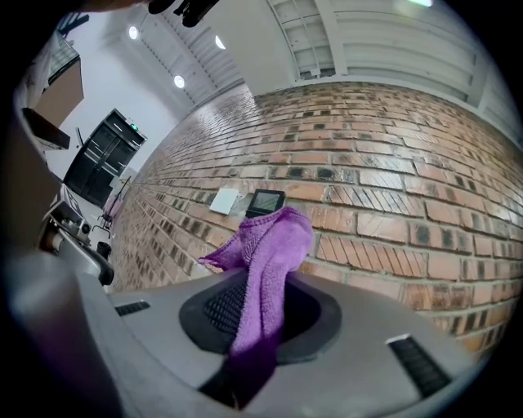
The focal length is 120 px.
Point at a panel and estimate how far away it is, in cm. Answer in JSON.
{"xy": [266, 202], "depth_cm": 31.6}
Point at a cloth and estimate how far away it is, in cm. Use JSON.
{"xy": [266, 254], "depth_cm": 9.1}
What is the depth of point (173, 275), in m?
0.35
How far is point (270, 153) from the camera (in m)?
0.42
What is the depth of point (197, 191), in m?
0.52
